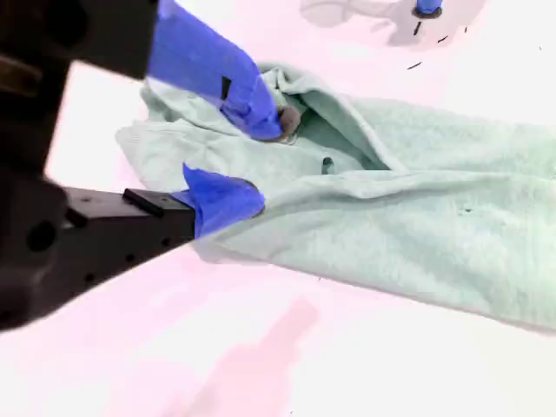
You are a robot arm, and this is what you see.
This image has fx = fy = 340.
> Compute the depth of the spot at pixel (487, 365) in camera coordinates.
14.5 cm
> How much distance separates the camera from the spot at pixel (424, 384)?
15.4 cm
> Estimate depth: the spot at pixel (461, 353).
15.1 cm
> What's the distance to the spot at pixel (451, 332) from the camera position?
15.5 cm
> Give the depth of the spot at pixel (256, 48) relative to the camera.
28.8 cm
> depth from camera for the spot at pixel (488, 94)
18.5 cm
